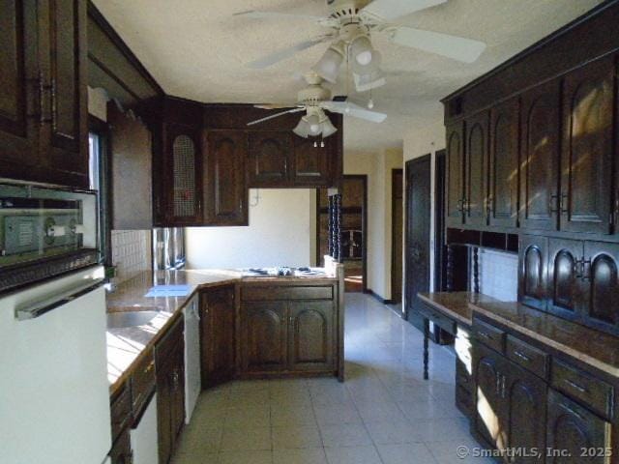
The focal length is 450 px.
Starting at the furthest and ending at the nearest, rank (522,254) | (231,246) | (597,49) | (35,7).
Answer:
(231,246) → (522,254) → (597,49) → (35,7)

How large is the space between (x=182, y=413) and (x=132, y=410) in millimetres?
1137

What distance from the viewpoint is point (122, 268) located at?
3.53 metres

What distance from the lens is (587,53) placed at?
2.16 meters

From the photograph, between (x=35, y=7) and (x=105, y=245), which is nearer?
(x=35, y=7)

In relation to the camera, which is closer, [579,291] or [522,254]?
[579,291]

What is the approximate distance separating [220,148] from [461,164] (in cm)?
205

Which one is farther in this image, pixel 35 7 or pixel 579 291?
pixel 579 291

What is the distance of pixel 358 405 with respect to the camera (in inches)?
132

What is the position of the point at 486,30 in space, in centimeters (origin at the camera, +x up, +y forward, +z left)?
(105, 232, -92)

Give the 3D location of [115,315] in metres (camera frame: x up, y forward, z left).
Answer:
(-0.51, 2.74, 1.19)

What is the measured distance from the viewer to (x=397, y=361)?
4.33 m

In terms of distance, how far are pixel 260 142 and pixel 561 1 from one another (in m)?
2.51

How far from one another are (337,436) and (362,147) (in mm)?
4624

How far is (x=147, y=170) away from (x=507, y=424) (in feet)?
9.42

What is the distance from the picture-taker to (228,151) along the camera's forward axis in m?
3.95

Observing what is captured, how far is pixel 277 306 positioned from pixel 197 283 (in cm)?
69

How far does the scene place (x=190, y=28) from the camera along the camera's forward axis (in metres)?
2.28

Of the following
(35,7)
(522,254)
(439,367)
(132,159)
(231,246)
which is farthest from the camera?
(231,246)

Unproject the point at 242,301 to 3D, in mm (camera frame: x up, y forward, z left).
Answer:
(-583, 3762, 567)

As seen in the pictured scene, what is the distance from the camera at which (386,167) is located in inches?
267

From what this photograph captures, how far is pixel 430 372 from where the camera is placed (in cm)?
401

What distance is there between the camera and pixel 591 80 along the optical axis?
2133 mm
